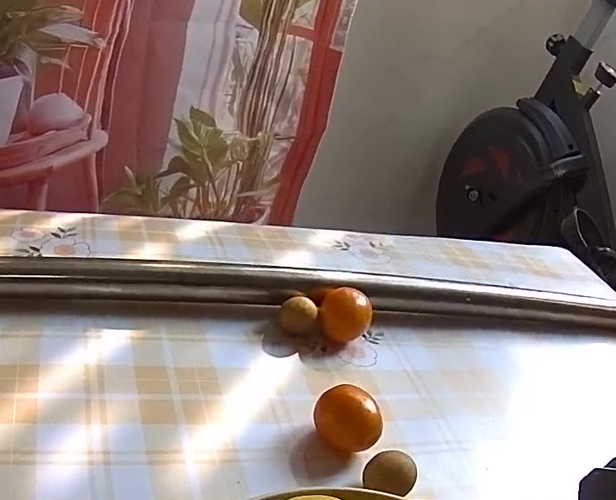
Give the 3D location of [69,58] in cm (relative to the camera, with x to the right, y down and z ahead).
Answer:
(-26.9, -23.5, 67.6)

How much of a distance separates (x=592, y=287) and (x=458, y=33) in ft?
3.44

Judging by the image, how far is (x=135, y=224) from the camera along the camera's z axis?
50.6cm

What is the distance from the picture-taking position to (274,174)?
109.7 centimetres

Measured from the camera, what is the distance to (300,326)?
0.41 metres

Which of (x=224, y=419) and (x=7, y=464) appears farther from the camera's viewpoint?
(x=224, y=419)

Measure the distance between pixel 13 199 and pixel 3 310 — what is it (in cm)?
37.8

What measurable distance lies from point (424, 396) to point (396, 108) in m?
1.26

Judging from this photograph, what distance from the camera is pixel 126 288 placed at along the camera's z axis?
1.272ft

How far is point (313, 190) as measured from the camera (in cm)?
159.2

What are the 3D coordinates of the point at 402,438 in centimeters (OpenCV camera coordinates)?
(5.6, 10.7, 34.9)

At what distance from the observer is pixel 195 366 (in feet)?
1.18

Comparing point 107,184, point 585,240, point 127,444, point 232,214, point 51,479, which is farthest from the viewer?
point 232,214

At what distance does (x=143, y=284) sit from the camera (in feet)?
1.29

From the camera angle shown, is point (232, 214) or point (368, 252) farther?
point (232, 214)

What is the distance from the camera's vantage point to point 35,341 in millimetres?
340

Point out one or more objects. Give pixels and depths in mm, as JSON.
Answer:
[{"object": "metal pole", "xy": [13, 280], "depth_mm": 358}, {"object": "exercise bike", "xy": [557, 166], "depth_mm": 1204}, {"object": "tan fruit", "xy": [388, 471], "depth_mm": 291}]

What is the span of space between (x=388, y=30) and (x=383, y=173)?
14.76 inches
